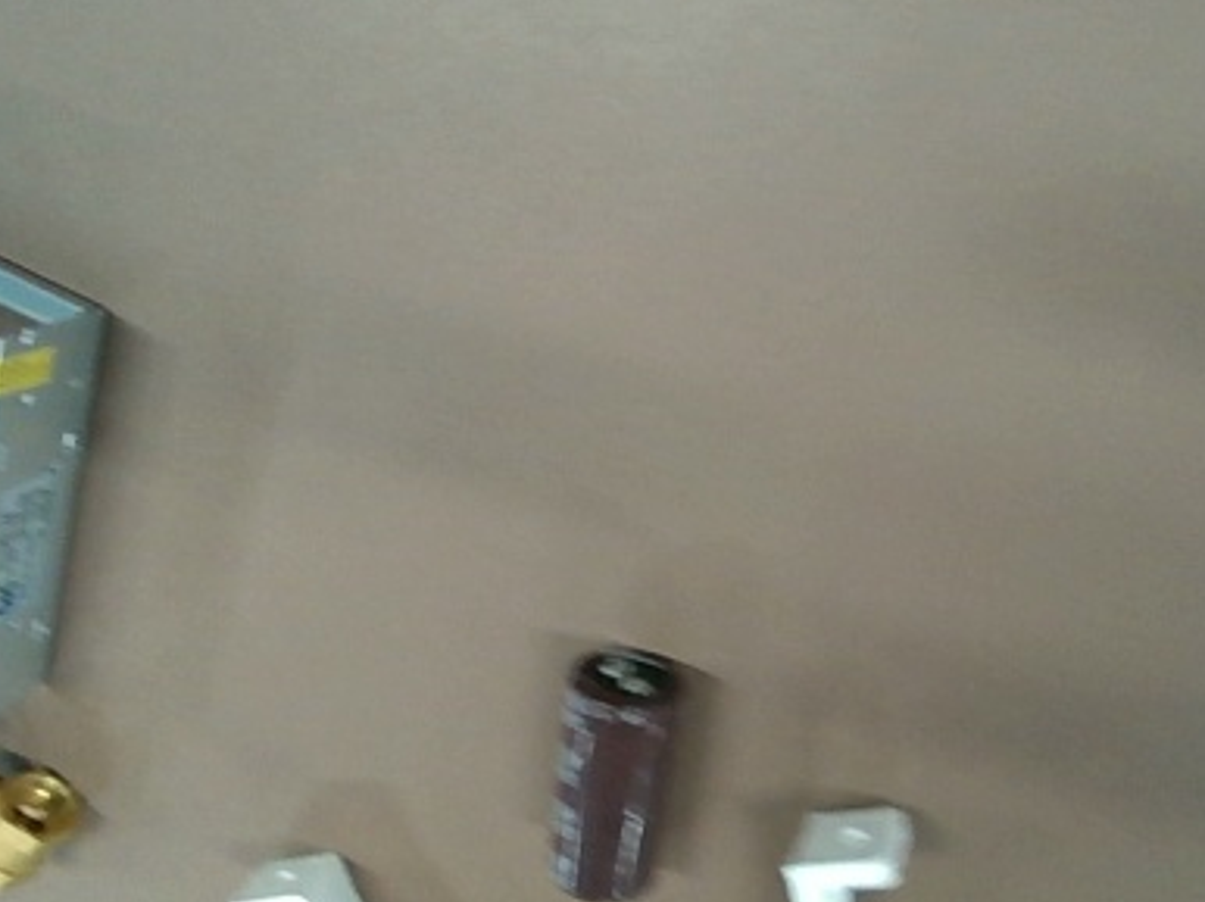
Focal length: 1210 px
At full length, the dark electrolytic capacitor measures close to 6.6 cm.
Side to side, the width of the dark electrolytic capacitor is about 2.7 cm.
